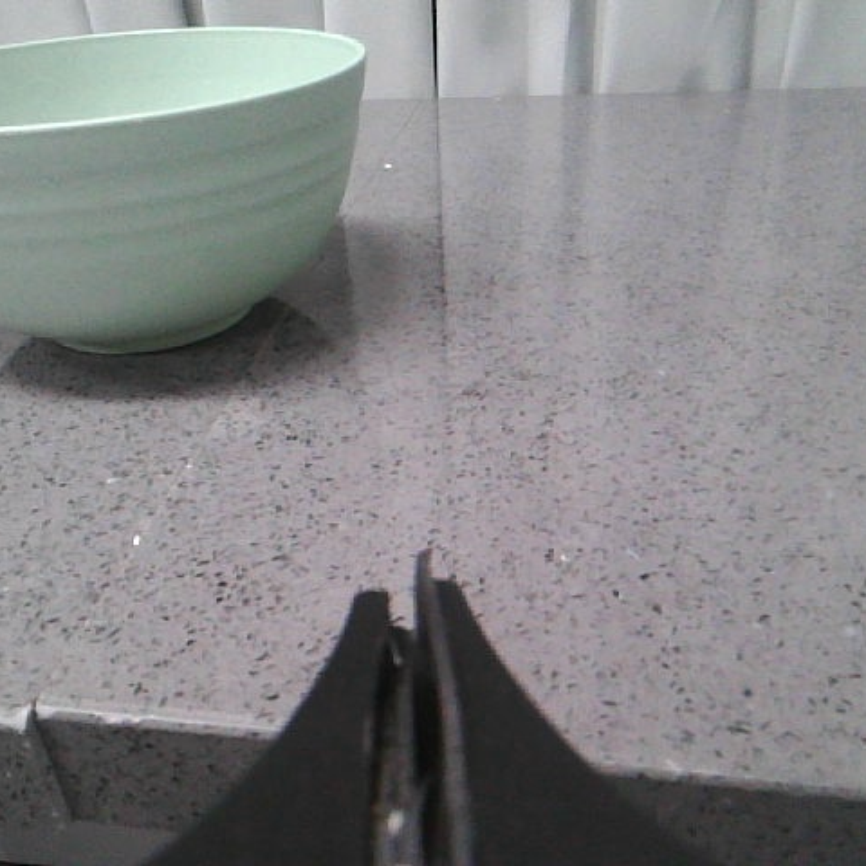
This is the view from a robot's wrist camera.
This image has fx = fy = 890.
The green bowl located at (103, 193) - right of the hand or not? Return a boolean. False
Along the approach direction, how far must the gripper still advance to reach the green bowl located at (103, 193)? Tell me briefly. About 172 mm.
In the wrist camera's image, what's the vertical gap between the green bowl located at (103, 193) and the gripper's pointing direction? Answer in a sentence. I'd say 39 mm up.
